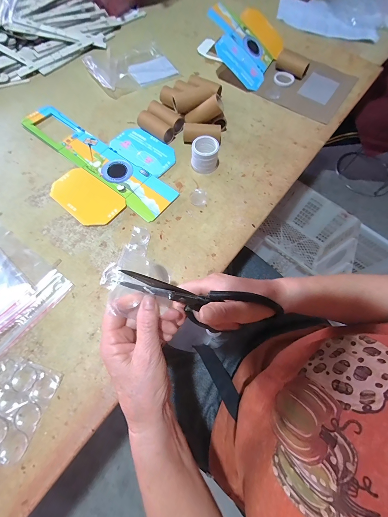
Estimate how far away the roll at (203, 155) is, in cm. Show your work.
Endpoints: (205, 135), (205, 174)
True span ≈ 7.2 cm
Span in the image = 174 - 135 = 39 px
Focal length ≈ 230 px
Depth = focal length · true span / span in the image = 230 · 7.2 / 39 = 42.5 cm
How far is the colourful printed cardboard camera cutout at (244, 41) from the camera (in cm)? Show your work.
Endpoints: (207, 13), (263, 76)
True span ≈ 19.9 cm
Span in the image = √((263 - 207)² + (76 - 13)²) = 84 px
Depth = focal length · true span / span in the image = 230 · 19.9 / 84 = 54.5 cm
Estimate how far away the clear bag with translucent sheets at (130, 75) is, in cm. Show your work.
Endpoints: (83, 58), (178, 74)
True span ≈ 22.3 cm
Span in the image = √((178 - 83)² + (74 - 58)²) = 96 px
Depth = focal length · true span / span in the image = 230 · 22.3 / 96 = 53.4 cm
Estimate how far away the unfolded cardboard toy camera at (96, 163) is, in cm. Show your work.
Endpoints: (36, 111), (165, 209)
True span ≈ 30.4 cm
Span in the image = √((165 - 36)² + (209 - 111)²) = 162 px
Depth = focal length · true span / span in the image = 230 · 30.4 / 162 = 43.2 cm
